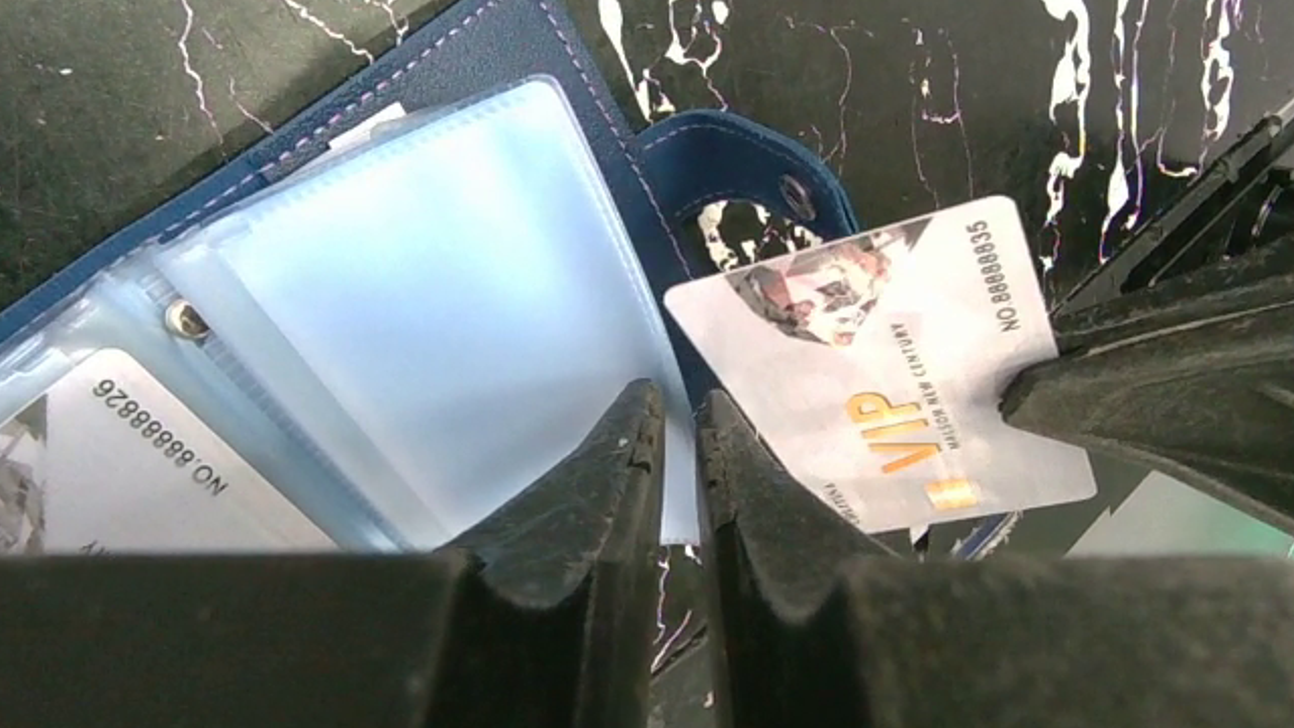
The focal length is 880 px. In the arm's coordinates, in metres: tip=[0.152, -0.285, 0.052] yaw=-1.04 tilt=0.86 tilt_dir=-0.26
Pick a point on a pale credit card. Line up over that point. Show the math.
Pale credit card: at (868, 336)
Where the gripper would land: (559, 336)
Offset right in the picture ~ 0.020 m
Offset up in the picture ~ 0.014 m
Picture right, in the arm's axes = (cos(yaw), sin(yaw)) = (cos(-1.04), sin(-1.04)) = (0.506, -0.862)
Picture up, in the arm's axes = (-sin(yaw), cos(yaw)) = (0.862, 0.506)
Move = offset right * picture right + offset up * picture up = 0.020 * (0.506, -0.862) + 0.014 * (0.862, 0.506) = (0.022, -0.010) m
Goal = tip + move = (0.152, -0.285) + (0.022, -0.010) = (0.174, -0.295) m
Length of the move = sqrt(0.022**2 + (-0.010)**2) = 0.024 m
Already lined up (within 0.02 m)? 0.024 >= 0.02, so no
